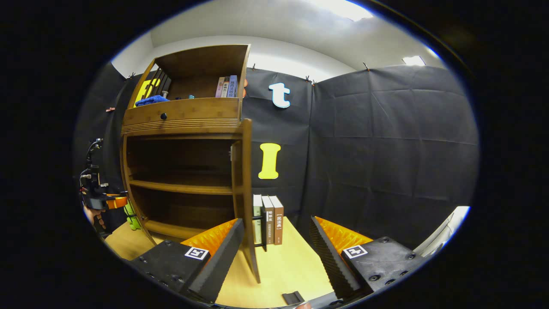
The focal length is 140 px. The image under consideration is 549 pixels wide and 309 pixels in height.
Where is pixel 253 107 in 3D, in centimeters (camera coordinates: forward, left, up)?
(105.2, 17.9, 47.3)

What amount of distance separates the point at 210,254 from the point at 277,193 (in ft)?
3.74

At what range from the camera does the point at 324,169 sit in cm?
110.4

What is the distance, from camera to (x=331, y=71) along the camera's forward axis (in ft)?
4.42

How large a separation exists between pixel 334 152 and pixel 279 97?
71.5cm

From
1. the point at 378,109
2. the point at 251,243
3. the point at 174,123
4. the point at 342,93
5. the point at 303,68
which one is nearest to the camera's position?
the point at 251,243

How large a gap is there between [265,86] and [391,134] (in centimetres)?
109.0

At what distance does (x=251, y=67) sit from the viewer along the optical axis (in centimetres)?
104.9

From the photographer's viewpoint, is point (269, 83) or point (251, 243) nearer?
point (251, 243)

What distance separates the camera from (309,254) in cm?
48.3

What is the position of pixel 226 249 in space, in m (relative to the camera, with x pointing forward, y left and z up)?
(0.083, 0.040, -0.083)

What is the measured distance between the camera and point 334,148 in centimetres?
102.6

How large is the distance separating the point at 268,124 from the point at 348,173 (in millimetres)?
765

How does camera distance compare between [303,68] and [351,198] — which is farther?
[303,68]

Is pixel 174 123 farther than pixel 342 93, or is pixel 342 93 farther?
pixel 342 93

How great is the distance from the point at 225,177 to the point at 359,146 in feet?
2.94

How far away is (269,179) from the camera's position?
1138 millimetres

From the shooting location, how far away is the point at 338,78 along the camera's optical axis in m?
0.98

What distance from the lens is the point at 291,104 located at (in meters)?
1.19

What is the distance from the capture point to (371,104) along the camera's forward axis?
0.73 m

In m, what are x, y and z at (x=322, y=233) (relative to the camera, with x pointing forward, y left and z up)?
(0.103, -0.043, -0.078)

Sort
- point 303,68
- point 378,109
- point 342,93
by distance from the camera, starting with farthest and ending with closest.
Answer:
1. point 303,68
2. point 342,93
3. point 378,109

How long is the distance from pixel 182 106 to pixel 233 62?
507mm
